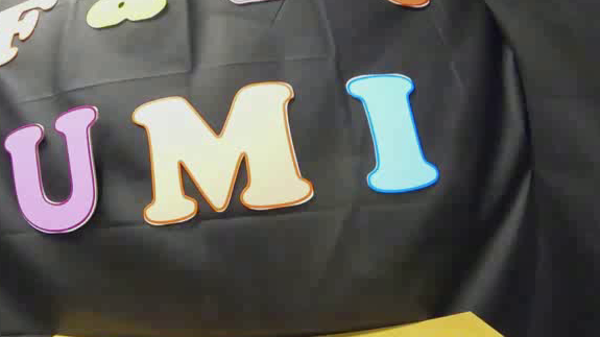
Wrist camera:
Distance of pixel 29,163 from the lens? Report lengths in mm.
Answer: 634 millimeters.
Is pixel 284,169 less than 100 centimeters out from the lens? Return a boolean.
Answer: True
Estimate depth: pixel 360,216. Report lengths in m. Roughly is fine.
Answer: 0.72 meters.
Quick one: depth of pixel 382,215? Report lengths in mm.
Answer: 730 millimeters.
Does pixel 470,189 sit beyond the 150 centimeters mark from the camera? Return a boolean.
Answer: False
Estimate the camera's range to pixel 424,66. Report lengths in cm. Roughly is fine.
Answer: 82 centimeters.
